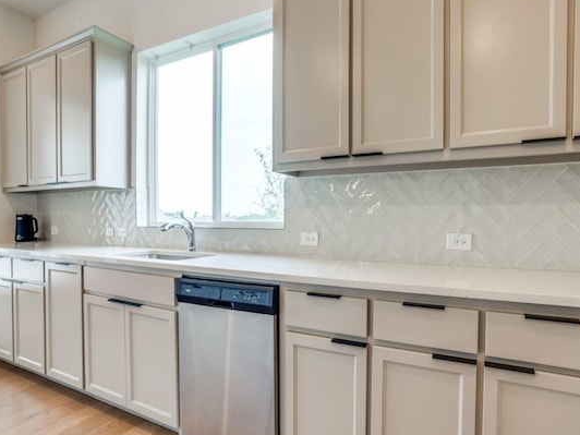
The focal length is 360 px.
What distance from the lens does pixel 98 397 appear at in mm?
2325

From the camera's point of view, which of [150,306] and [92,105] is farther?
[92,105]

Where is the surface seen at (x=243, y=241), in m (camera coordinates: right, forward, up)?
(-0.31, 2.51, -0.16)

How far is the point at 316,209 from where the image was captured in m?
2.21

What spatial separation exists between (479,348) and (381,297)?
374mm

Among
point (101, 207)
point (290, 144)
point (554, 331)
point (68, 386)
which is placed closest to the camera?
point (554, 331)

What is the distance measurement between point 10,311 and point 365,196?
282 centimetres

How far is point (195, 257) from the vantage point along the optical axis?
8.21ft

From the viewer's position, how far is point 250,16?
7.98 feet

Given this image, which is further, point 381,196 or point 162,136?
point 162,136

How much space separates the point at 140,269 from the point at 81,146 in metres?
1.46

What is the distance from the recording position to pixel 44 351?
103 inches

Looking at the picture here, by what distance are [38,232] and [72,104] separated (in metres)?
1.62

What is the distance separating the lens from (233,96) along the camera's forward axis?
268 cm

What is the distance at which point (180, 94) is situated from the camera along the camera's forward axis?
2979mm

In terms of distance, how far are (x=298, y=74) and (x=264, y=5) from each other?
804 mm

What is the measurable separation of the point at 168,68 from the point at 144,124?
0.51 meters

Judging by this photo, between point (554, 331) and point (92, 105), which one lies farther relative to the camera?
point (92, 105)

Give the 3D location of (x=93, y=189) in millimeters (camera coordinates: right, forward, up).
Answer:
(-1727, 3278, 251)

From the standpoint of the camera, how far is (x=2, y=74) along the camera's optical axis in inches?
141

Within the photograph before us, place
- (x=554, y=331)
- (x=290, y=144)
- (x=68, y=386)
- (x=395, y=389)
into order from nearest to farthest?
1. (x=554, y=331)
2. (x=395, y=389)
3. (x=290, y=144)
4. (x=68, y=386)

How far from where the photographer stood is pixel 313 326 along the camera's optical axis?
154 cm

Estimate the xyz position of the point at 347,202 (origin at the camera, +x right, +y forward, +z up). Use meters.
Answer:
(0.34, 2.10, 0.09)
